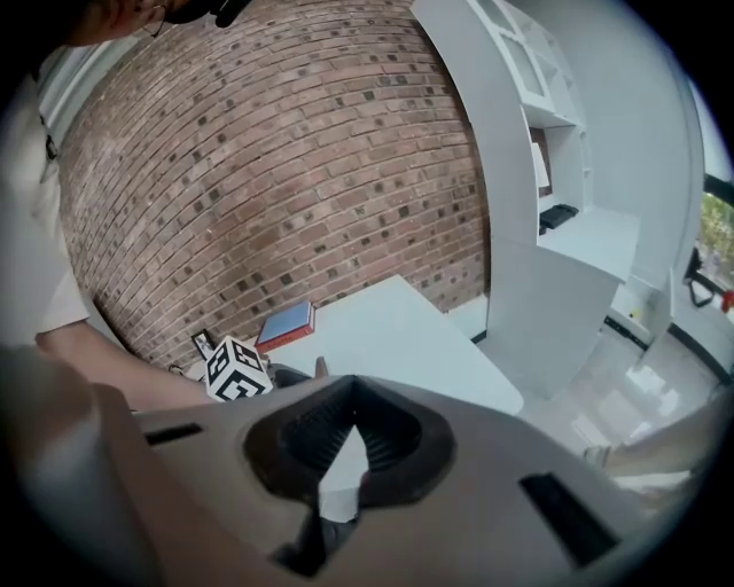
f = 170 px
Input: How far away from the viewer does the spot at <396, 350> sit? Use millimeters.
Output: Roughly 414 millimeters from the viewpoint.
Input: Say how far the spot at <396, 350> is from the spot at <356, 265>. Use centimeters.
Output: Best guess: 39.5 centimeters.
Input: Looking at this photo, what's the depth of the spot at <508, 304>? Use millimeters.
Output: The spot at <508, 304> sits about 747 millimeters away.
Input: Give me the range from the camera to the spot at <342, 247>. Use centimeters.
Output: Roughly 65.3 centimeters.
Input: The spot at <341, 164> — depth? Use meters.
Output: 0.520 meters or so.
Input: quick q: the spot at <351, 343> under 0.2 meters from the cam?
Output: No.
